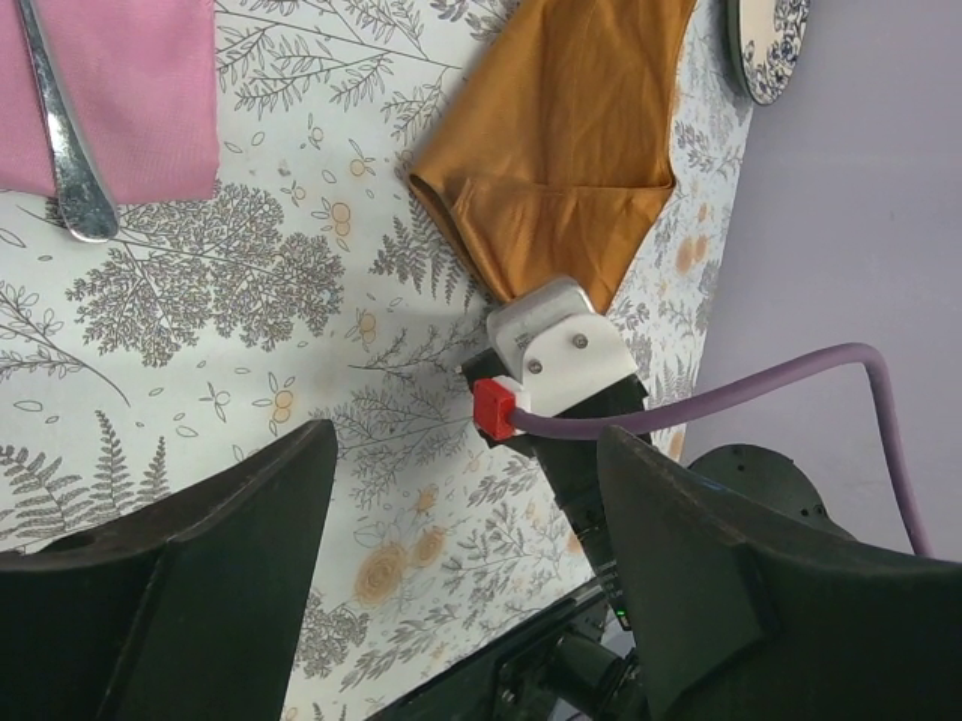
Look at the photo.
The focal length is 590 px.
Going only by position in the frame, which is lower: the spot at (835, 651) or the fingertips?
the spot at (835, 651)
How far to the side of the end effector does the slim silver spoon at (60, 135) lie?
left by 13.6 centimeters
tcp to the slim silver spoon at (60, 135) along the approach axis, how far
~10.2 centimeters
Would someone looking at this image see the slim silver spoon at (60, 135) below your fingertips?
no
